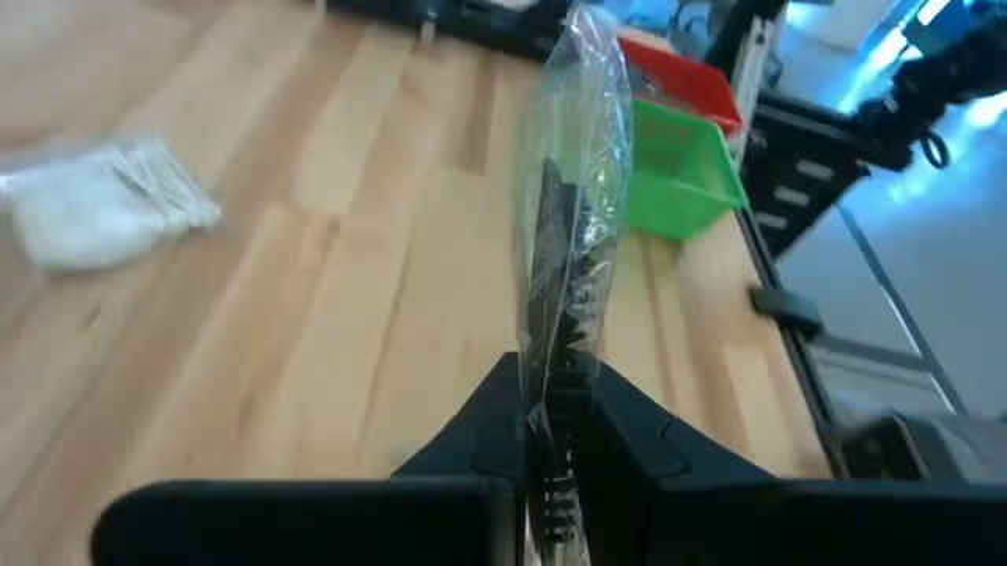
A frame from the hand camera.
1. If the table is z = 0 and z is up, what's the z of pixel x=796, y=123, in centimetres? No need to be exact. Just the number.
2
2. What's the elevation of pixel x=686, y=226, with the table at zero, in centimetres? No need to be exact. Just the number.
2
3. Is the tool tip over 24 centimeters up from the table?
no
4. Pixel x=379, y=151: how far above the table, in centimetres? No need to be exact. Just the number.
0
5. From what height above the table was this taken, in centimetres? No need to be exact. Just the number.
24
